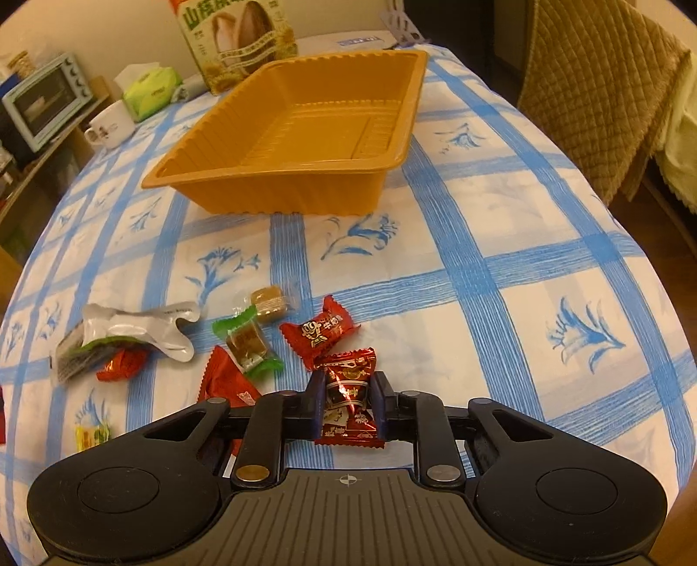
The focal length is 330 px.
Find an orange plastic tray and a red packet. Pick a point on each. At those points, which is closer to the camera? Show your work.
Orange plastic tray: at (308, 136), depth ≈ 32.5 cm
Red packet: at (313, 338), depth ≈ 17.9 cm
Depths: 17.9 < 32.5
Answer: red packet
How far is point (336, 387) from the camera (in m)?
0.133
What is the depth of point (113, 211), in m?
0.337
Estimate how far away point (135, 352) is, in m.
0.193
